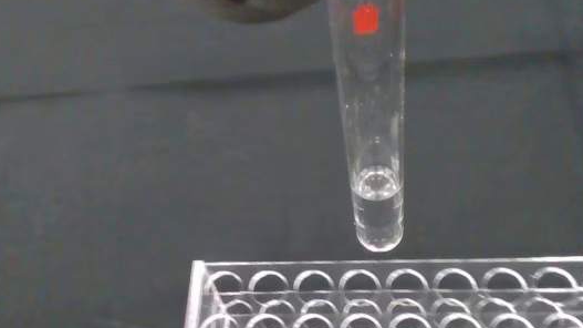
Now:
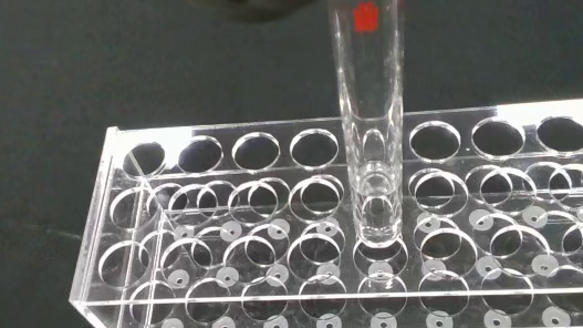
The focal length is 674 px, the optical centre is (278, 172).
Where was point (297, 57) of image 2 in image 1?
[335, 178]
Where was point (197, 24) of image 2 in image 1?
[250, 142]
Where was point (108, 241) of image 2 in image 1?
out of view
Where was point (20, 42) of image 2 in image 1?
[98, 151]
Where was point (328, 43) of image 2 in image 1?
hidden
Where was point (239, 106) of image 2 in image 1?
[287, 221]
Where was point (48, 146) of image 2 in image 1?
[127, 250]
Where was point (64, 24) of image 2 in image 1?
[136, 136]
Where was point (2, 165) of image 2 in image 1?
[89, 266]
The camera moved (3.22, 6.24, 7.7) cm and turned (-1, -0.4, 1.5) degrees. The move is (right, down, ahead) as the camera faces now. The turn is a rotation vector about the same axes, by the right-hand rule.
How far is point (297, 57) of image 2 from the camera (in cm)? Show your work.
Match in image 1: (335, 178)
Lens distortion: small
Without the rotation = (335, 178) rotated by (1, 0.4, -1.5) degrees = (340, 165)
Parallax in y = 165 − 57 = 108 px
Pixels from centre = 165 − 172 = -7 px
Depth = (focal length × move down − pixels from centre × move ahead) ÷ parallax = (674 × 6.24 − (-7) × 7.7) ÷ 108 = (4205.76 − (-53.9)) ÷ 108 = 4259.66 ÷ 108 = 39.4 cm
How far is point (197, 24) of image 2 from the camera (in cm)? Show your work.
Match in image 1: (250, 142)
Lens distortion: small
Without the rotation = (250, 142) rotated by (1, 0.4, -1.5) degrees = (254, 131)
Parallax in y = 131 − 24 = 107 px
Pixels from centre = 131 − 172 = -41 px
Depth = (focal length × move down − pixels from centre × move ahead) ÷ parallax = (674 × 6.24 − (-41) × 7.7) ÷ 107 = (4205.76 − (-315.7)) ÷ 107 = 4521.46 ÷ 107 = 42.3 cm
